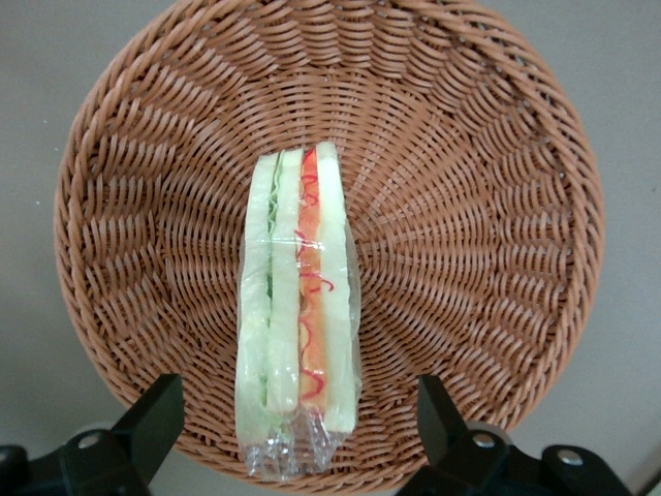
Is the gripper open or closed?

The gripper is open.

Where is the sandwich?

In the wicker basket.

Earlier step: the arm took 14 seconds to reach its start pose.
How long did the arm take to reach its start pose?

It took 14 seconds.

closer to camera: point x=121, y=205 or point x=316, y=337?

point x=316, y=337

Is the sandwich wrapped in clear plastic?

Yes, it is wrapped in clear plastic.

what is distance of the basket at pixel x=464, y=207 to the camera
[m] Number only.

0.244

